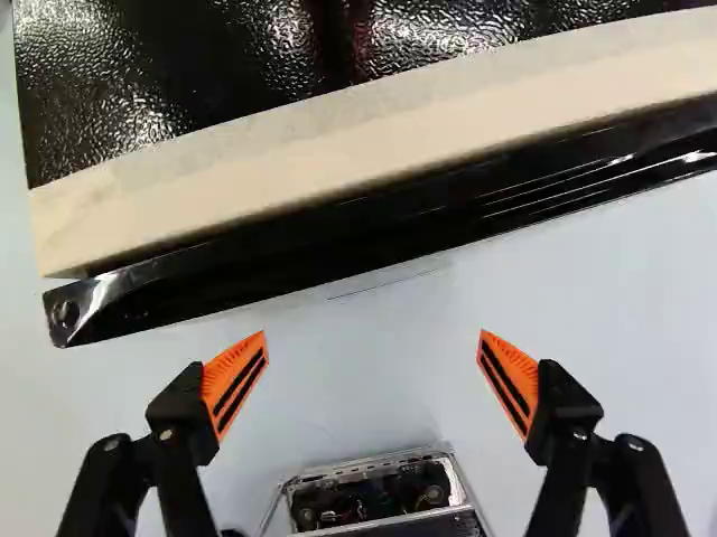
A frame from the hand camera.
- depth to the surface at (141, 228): 0.136 m
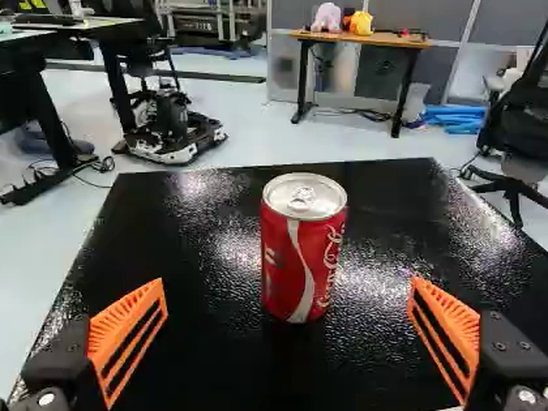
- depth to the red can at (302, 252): 0.200 m
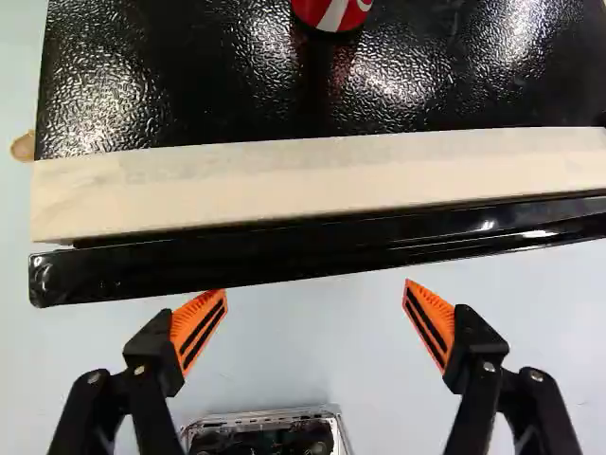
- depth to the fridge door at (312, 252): 0.150 m
